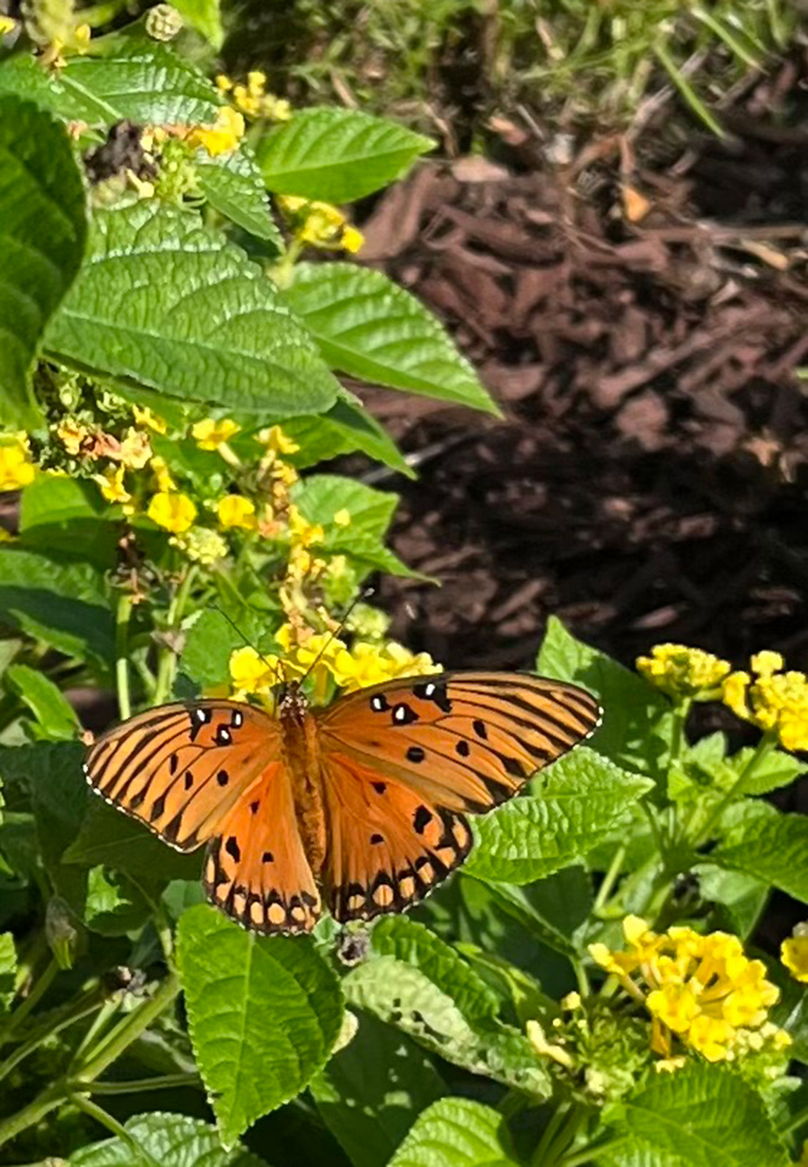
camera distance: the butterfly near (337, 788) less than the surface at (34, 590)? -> Yes
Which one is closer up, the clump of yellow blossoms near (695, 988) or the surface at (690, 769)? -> I'd say the clump of yellow blossoms near (695, 988).
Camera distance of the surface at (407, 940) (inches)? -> About 14.8 in.
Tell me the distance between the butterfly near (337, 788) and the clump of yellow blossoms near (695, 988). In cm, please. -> Roughly 6.1 cm in a straight line.
